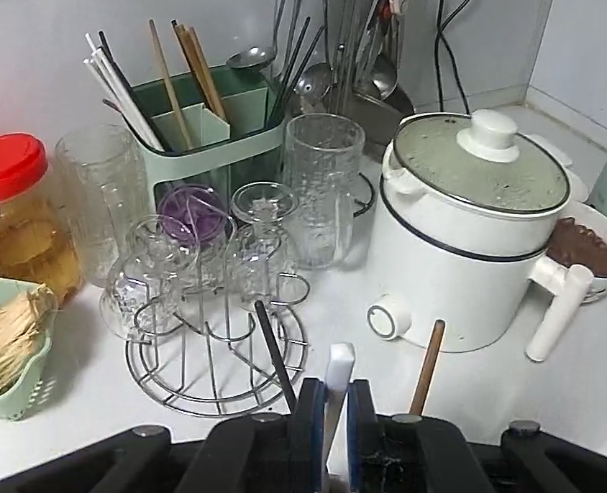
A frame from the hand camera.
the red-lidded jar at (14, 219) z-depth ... 44.7 cm
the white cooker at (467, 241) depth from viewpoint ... 42.6 cm
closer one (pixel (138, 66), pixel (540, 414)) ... pixel (540, 414)
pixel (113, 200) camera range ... 47.3 cm
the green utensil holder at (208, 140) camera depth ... 53.8 cm
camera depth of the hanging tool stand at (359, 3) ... 55.4 cm
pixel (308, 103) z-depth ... 60.4 cm
